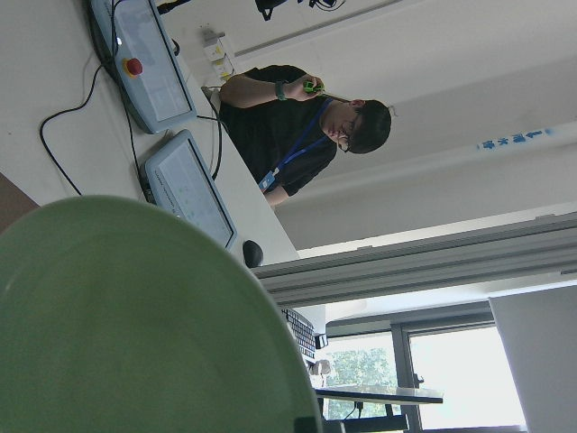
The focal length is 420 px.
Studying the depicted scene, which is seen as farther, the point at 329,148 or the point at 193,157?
the point at 329,148

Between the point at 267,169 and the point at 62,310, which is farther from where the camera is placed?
the point at 267,169

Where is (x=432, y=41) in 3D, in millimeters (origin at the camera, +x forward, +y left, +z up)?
(2265, -775, 962)

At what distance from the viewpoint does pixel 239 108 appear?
1579 millimetres

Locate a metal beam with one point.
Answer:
(423, 262)

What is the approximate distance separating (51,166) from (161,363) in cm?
54.0

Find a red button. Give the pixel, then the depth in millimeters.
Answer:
(134,66), 772 millimeters

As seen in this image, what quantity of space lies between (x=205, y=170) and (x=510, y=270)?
71.4 centimetres

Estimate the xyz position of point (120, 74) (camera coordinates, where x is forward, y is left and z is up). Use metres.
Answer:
(0.769, 0.309, 0.265)

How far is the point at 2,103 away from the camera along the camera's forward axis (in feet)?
1.83

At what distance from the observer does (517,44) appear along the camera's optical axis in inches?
88.48

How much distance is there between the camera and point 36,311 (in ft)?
0.60

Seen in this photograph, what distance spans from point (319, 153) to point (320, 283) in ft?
4.19

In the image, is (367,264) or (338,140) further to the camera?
(338,140)

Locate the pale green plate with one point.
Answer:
(136, 324)

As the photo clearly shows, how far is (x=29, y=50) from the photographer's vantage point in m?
0.62

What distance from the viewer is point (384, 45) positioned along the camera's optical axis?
2.30 meters

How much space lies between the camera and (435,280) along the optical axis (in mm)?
473

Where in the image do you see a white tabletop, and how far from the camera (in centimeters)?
(45, 54), 64.5 centimeters

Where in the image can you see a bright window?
(361,370)

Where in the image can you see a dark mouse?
[251, 253]

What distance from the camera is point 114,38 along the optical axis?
762 mm

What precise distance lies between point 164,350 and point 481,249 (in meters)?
0.35
